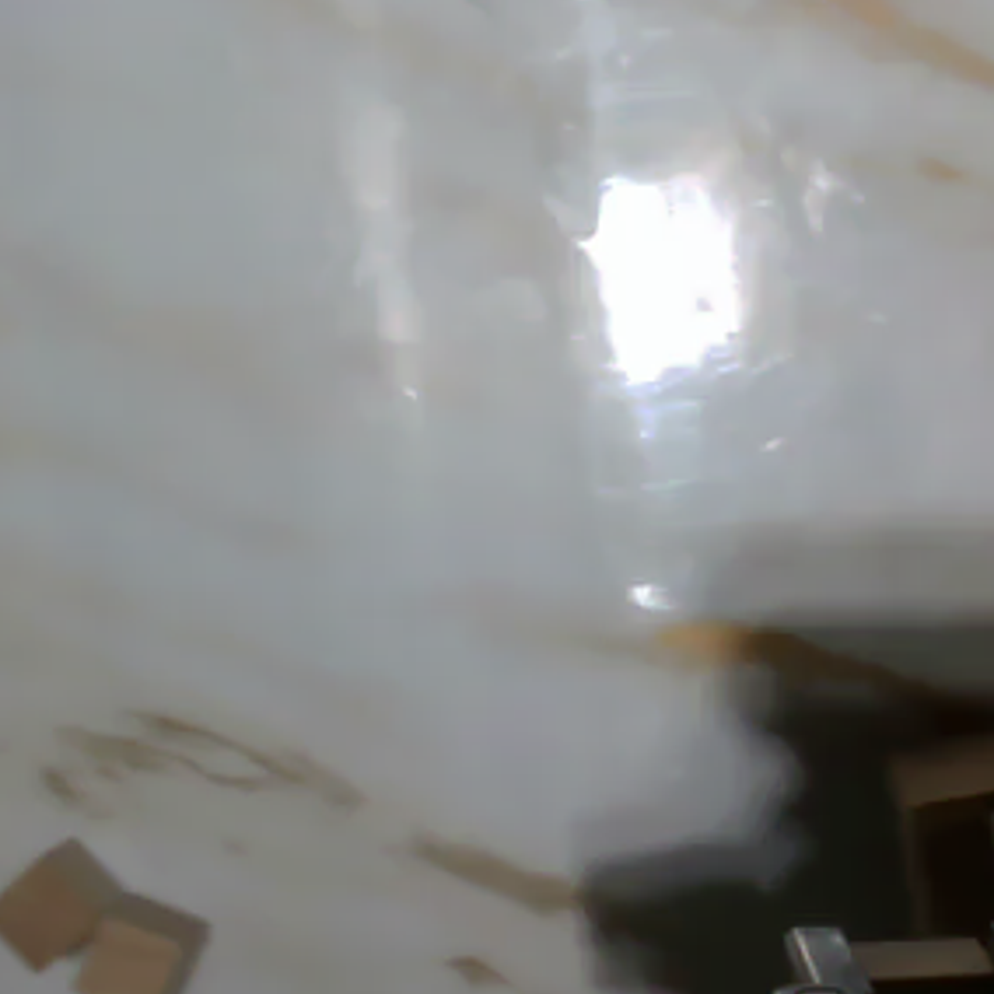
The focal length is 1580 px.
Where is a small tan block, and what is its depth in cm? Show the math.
Location: (54, 901)
Edge pixels: (14, 947), (96, 866)
Size in pixels = √((96 - 14)² + (947 - 866)²) = 115 px
True size ≈ 2.9 cm
Distance = focal length · true size / size in pixels = 1580 · 2.9 / 115 = 39.8 cm
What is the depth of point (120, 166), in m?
0.359
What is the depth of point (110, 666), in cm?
37.3
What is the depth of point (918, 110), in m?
0.349
